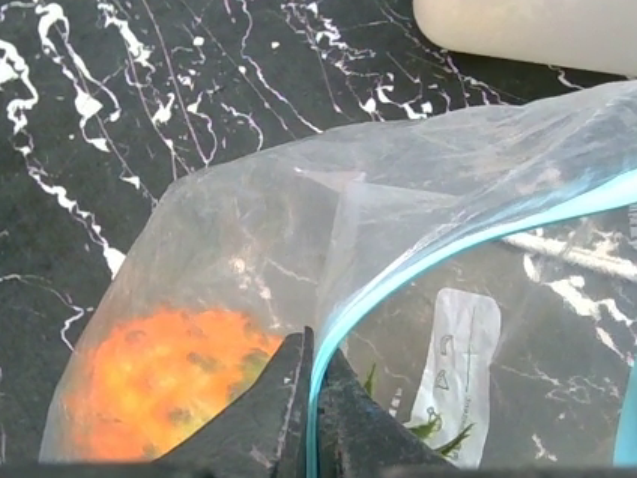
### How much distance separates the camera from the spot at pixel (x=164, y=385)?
I'd say 327 mm.

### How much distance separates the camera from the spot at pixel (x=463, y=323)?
I'd say 343 mm.

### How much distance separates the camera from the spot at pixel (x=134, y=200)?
I'd say 375 mm.

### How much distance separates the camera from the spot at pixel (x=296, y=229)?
I'd say 379 mm.

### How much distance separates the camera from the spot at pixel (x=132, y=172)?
I'd say 382 mm.

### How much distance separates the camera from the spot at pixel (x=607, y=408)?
I'd say 321 mm.

